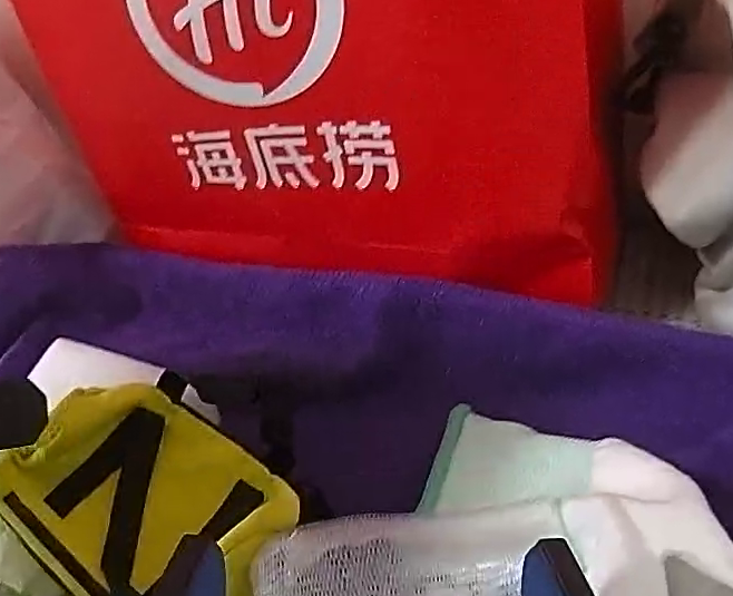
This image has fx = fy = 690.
The distance from the camera to point 231,185 comes out to 27 centimeters.
Of point 77,37 and point 42,508, the shallower in depth is point 42,508.
The range from the camera to point 448,401 is 25 centimeters.
Looking through the camera, point 413,310 is about 26 centimeters away.
Relative to the camera, point 89,365 sits at a depth of 26 centimeters.
